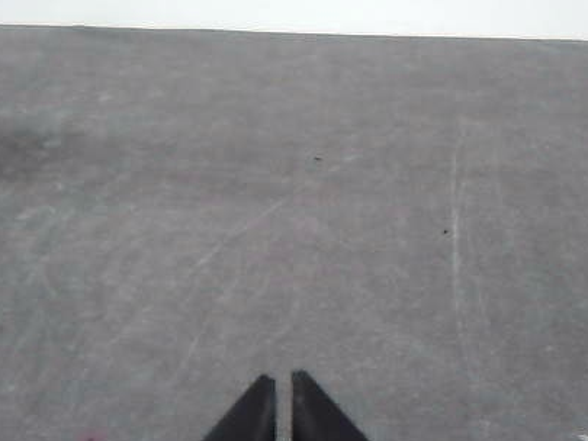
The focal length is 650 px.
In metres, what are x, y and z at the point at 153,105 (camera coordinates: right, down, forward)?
(-0.111, -0.091, 0.520)

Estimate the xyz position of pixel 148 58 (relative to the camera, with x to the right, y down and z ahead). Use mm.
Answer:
(-135, -150, 613)

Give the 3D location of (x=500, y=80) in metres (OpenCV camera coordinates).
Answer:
(0.184, -0.125, 0.595)

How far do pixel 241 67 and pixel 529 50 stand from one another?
0.294 metres

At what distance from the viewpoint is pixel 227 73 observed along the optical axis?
1.923 ft

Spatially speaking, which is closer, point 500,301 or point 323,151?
point 500,301

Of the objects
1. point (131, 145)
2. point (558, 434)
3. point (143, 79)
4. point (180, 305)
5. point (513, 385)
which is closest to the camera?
point (558, 434)

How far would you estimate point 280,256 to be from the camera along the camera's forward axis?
354 mm

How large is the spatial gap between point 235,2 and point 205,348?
0.482m

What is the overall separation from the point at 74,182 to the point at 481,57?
416 mm

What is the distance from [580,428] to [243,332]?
146 mm

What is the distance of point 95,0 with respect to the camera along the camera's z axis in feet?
2.234

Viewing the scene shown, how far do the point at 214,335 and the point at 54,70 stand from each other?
0.378 m

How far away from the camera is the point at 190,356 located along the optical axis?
0.942ft

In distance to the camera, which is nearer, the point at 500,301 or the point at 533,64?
the point at 500,301

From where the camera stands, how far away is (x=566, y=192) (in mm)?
426

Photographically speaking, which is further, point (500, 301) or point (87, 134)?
point (87, 134)

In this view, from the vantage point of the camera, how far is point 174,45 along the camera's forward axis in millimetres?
644

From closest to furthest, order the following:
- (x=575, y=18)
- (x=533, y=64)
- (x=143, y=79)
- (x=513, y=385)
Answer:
(x=513, y=385) → (x=143, y=79) → (x=533, y=64) → (x=575, y=18)

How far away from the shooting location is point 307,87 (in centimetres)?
56.6

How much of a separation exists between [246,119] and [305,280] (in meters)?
0.204

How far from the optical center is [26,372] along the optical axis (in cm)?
27.6

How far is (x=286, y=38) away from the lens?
0.679 meters
